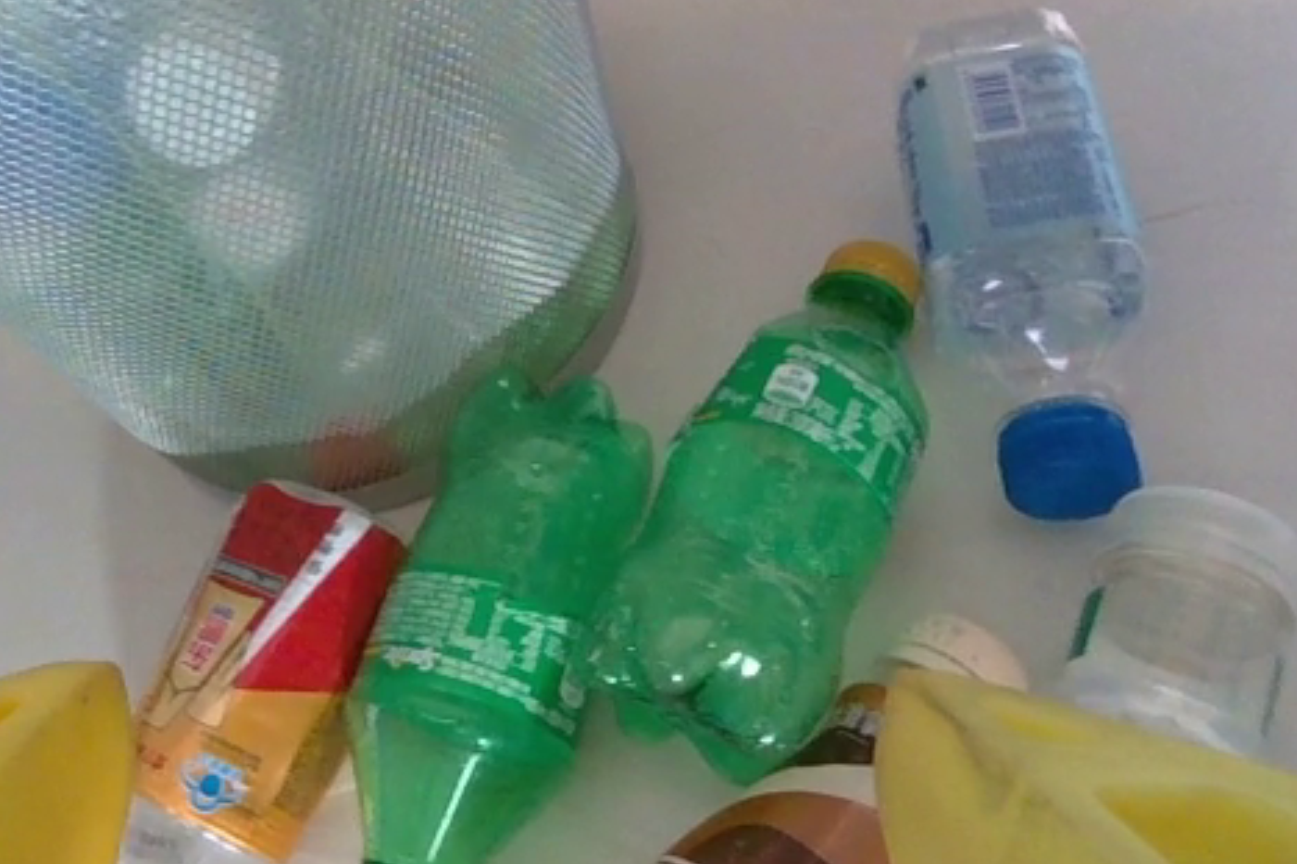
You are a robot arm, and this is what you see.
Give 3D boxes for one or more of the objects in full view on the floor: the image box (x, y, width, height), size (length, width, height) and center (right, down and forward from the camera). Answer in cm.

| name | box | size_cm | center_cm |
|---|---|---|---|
| green plastic bottle | [592, 242, 336, 541] | [15.6, 5.3, 6.3] | [4.2, 1.4, 30.6] |
| clear water bottle | [900, 11, 244, 509] | [15.3, 5.4, 5.7] | [10.7, -4.9, 33.4] |

